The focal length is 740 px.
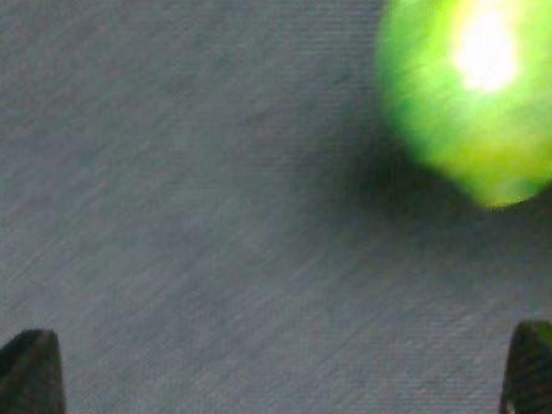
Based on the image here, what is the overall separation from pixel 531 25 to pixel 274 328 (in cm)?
12.0

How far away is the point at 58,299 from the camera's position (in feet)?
0.761

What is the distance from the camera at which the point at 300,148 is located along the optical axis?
0.223 metres

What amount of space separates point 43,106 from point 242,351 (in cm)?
9.7

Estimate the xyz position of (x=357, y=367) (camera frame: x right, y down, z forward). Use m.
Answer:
(0.025, 0.050, 0.235)

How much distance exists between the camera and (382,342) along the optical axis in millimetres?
233

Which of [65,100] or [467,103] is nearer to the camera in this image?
[467,103]

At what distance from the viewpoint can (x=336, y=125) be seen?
221 mm

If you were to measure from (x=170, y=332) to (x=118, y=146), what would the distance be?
2.37 inches

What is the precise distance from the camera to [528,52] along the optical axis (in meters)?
0.160

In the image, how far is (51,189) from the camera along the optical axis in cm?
22.6

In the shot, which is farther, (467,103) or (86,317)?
(86,317)

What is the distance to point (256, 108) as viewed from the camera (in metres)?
0.220

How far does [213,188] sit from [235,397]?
6.8cm

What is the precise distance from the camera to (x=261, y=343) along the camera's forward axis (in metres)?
0.235

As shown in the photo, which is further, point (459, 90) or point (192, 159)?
point (192, 159)

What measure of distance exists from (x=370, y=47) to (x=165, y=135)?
66 mm

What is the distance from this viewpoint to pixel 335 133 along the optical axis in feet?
0.727

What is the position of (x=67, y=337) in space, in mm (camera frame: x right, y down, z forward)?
(-66, 41, 234)

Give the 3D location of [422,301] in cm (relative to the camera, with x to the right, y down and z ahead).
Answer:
(4.5, 2.9, 23.0)

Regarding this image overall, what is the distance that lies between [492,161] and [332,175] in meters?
0.061
